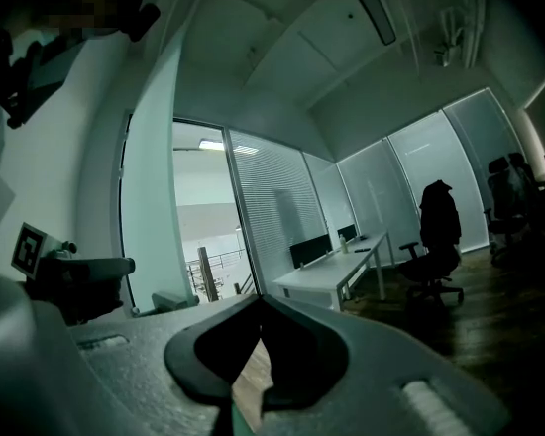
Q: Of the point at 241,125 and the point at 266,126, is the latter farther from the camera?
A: yes
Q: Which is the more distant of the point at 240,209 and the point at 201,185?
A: the point at 201,185
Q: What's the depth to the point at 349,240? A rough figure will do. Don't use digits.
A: two hundred thirty-one centimetres
